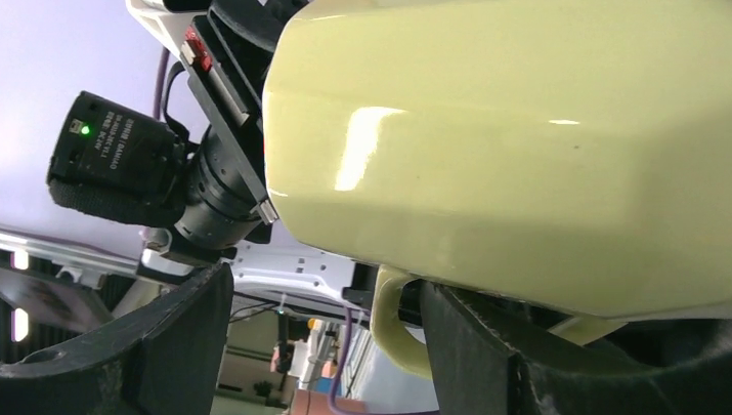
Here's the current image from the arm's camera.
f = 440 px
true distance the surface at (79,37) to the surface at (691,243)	75.0 centimetres
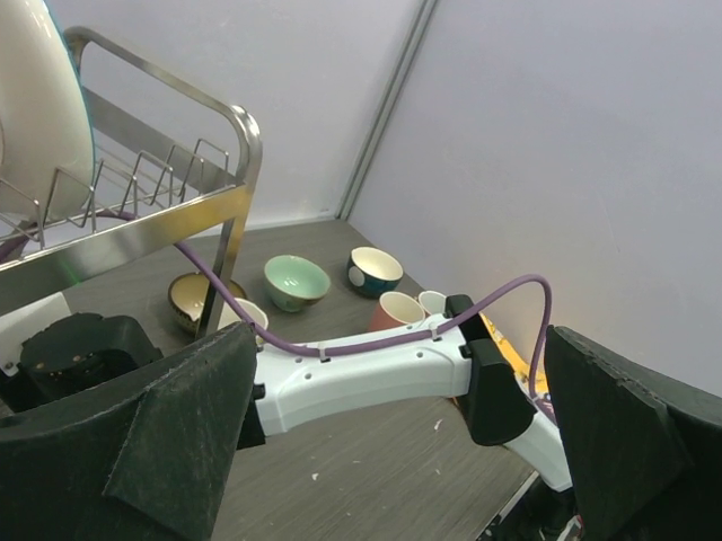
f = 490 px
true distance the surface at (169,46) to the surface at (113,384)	77.0 centimetres
